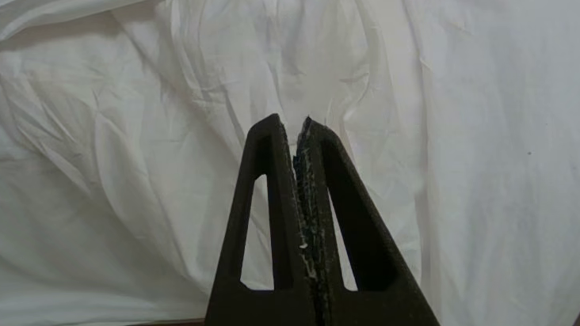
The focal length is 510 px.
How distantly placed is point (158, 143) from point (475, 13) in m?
0.289

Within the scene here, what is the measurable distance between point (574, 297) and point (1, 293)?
53.9 centimetres

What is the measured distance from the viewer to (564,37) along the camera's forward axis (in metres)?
0.423

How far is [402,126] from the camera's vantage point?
1.420 feet

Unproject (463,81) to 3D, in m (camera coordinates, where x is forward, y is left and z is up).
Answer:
(0.424, -0.139, 0.066)

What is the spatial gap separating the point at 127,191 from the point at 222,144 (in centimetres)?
8.7

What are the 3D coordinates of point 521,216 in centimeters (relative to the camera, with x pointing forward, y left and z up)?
(40.2, -17.5, -4.1)

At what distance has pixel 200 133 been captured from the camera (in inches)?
14.64

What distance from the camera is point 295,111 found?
1.079 feet

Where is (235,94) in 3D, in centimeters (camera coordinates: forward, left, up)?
(33.6, 3.8, 4.5)

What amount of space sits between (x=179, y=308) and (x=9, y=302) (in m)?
0.180

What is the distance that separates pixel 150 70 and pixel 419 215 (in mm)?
243

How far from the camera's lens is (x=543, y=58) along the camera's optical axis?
0.418 m

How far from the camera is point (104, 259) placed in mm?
495

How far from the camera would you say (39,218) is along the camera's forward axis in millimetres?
463

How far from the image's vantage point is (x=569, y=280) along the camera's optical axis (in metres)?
0.414

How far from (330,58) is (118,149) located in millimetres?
171

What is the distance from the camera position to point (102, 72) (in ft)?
1.263
